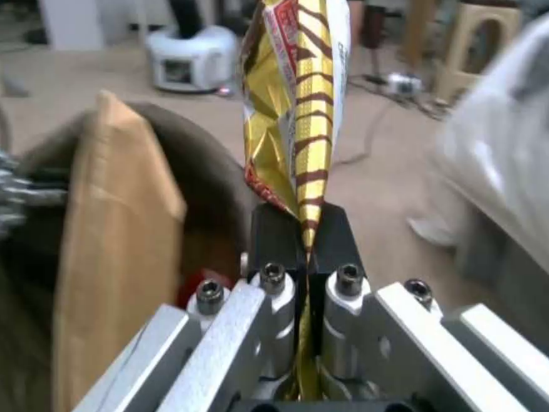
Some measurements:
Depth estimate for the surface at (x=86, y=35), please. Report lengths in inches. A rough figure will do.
About 91in
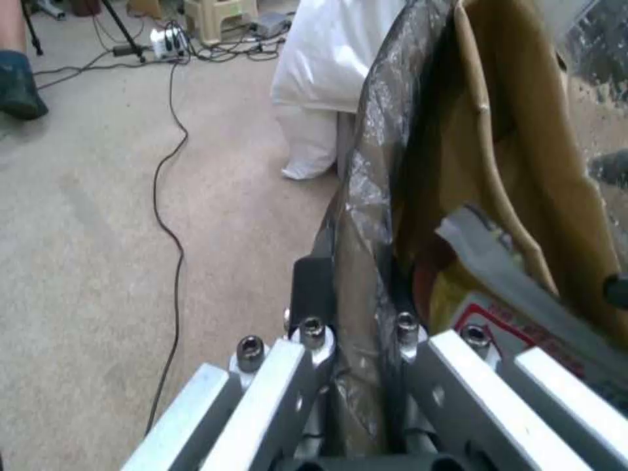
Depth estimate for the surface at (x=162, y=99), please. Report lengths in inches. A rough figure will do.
About 54in
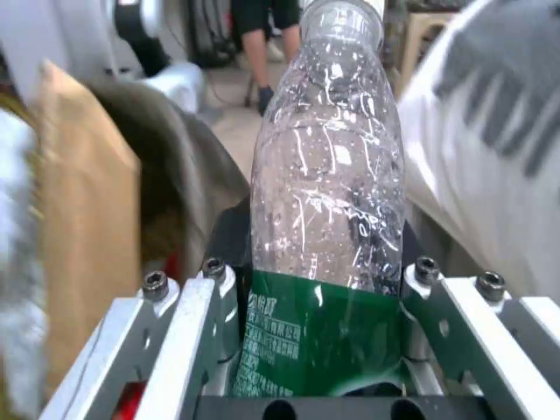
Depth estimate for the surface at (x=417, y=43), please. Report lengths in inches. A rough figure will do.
About 71in
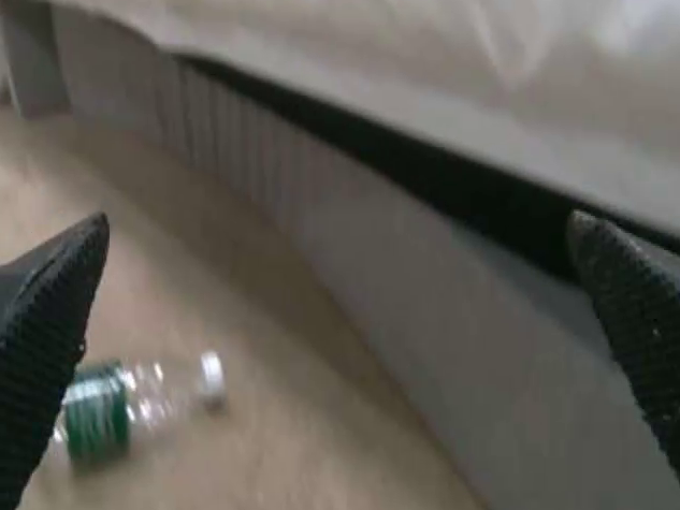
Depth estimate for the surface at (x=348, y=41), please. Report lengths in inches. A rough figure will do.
About 16in
